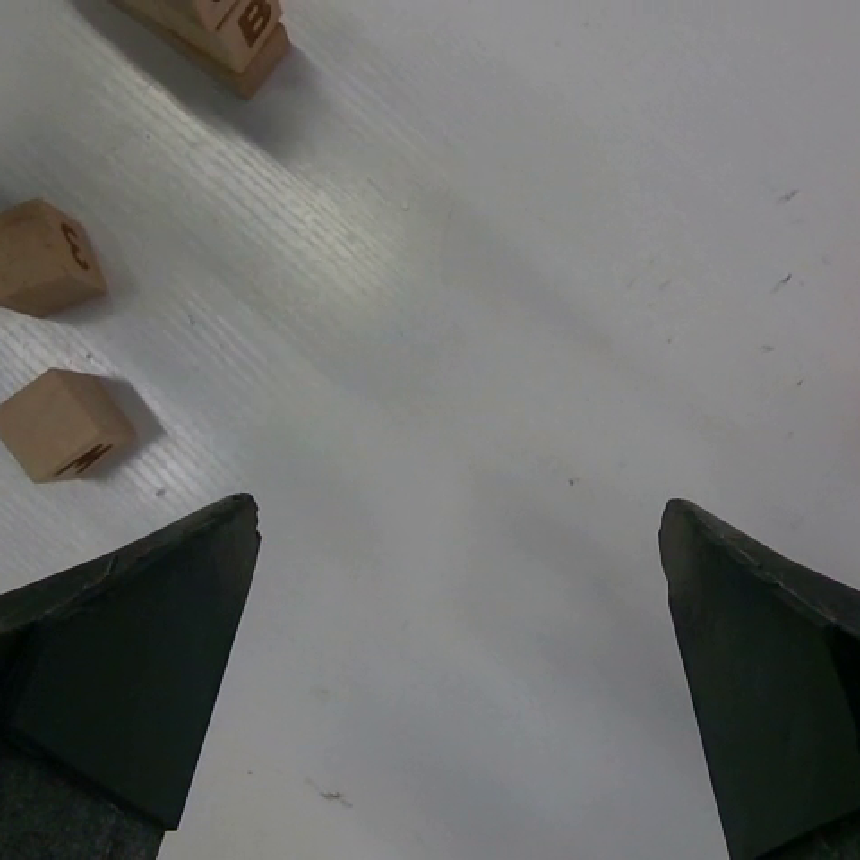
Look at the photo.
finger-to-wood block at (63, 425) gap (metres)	0.17
